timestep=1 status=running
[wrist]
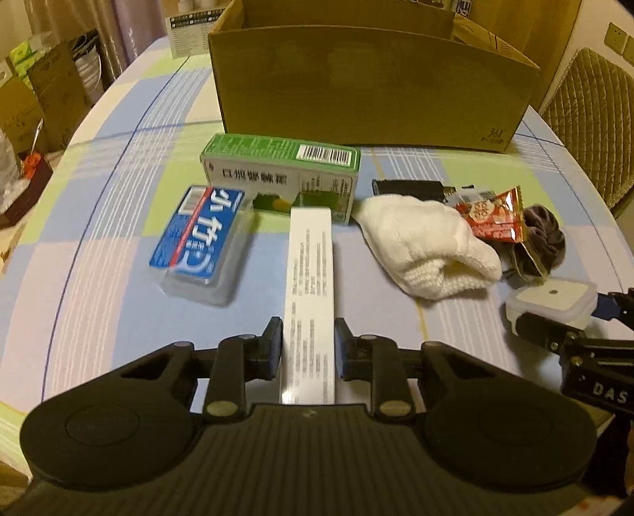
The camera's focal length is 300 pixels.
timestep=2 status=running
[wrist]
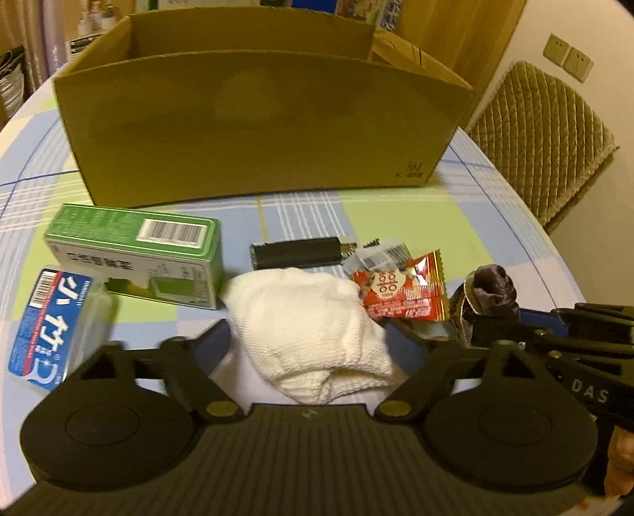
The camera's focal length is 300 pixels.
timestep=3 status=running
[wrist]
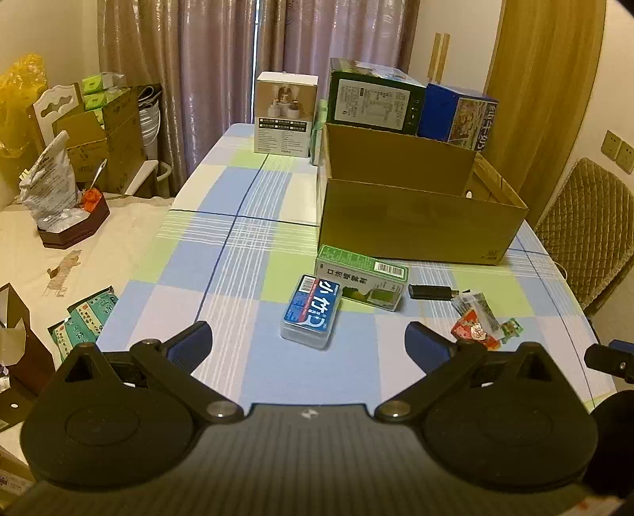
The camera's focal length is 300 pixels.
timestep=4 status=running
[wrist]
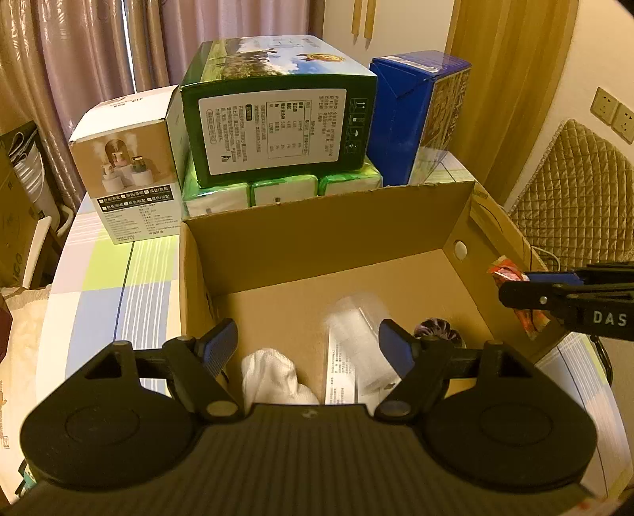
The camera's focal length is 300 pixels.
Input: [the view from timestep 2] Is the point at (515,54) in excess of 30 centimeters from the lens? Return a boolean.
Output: True
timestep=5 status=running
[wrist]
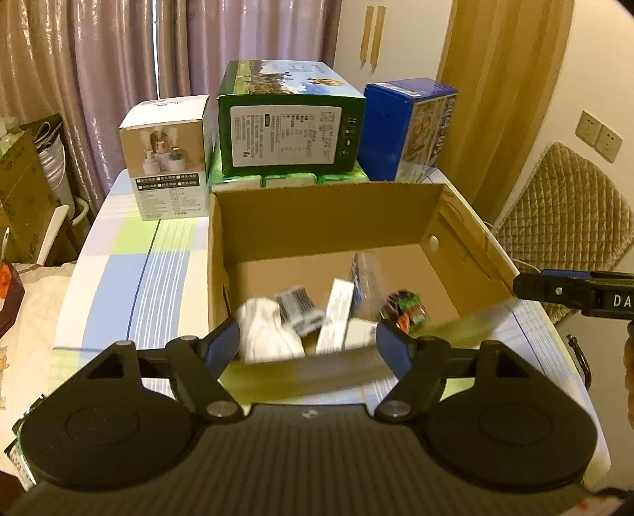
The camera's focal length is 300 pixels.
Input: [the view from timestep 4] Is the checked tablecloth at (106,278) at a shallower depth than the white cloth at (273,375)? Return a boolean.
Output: False
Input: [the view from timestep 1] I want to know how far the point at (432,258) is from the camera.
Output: 17.2 centimeters
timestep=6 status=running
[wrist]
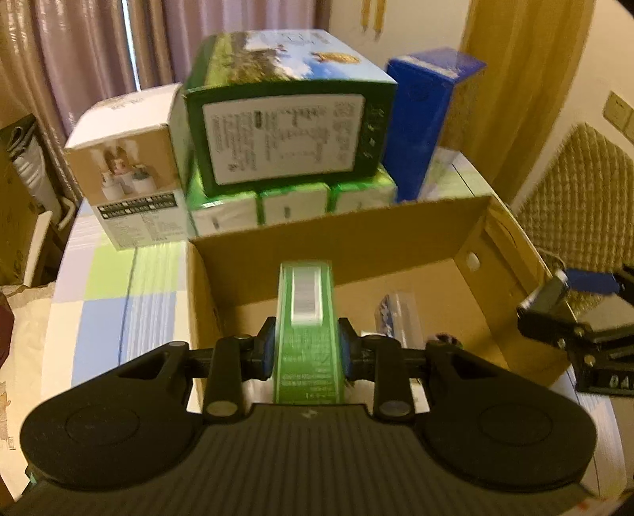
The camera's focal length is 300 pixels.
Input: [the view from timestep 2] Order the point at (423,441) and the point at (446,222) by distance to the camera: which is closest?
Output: The point at (423,441)
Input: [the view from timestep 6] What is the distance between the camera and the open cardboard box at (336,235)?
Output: 27.6 centimeters
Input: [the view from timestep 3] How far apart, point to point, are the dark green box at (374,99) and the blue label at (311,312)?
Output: 46.1 centimeters
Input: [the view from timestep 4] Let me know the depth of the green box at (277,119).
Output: 28.1 centimeters
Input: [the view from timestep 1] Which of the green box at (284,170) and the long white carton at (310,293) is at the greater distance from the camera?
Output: The green box
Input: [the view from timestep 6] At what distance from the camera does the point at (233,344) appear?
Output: 9.6 centimeters
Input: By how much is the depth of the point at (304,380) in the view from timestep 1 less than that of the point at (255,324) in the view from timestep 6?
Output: 19.7 centimeters
